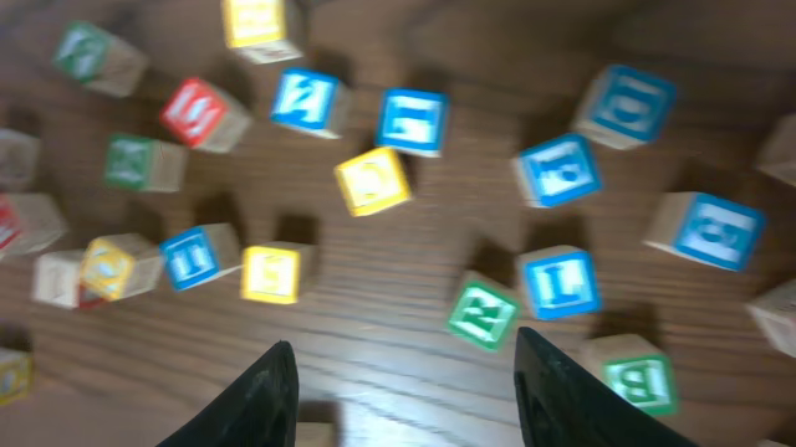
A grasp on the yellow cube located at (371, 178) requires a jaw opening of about 34 millimetres.
